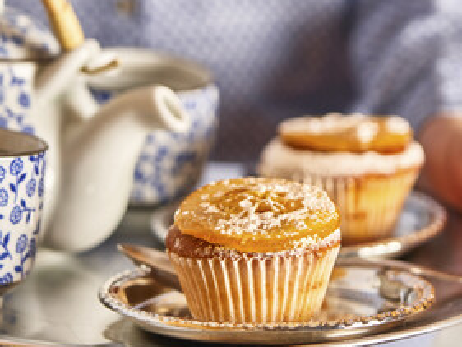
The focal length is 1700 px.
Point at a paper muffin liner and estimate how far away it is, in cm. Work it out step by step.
Pixel: (255, 285)
Opposite edges: (183, 288), (328, 282)
Size in the image = √((328 − 183)² + (288 − 282)²) = 145 px
Actual size ≈ 6.1 cm
Depth = focal length × actual size / size in the image = 1700 × 6.1 / 145 = 71.5 cm
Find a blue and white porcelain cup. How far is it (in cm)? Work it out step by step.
Pixel: (166, 147)
Opposite edges: (150, 50), (180, 196)
Size in the image = √((180 − 150)² + (196 − 50)²) = 149 px
Actual size ≈ 7.5 cm
Depth = focal length × actual size / size in the image = 1700 × 7.5 / 149 = 85.6 cm
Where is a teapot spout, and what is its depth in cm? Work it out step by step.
Pixel: (107, 165)
Opposite edges: (55, 247), (157, 86)
Size in the image = √((157 − 55)² + (247 − 86)²) = 191 px
Actual size ≈ 8.7 cm
Depth = focal length × actual size / size in the image = 1700 × 8.7 / 191 = 77.4 cm
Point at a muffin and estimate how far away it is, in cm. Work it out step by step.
Pixel: (255, 250)
Opposite edges: (171, 259), (339, 242)
Size in the image = √((339 − 171)² + (259 − 242)²) = 169 px
Actual size ≈ 7.1 cm
Depth = focal length × actual size / size in the image = 1700 × 7.1 / 169 = 71.4 cm
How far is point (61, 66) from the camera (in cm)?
77.1
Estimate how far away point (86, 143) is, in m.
0.777
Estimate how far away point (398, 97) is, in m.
1.014
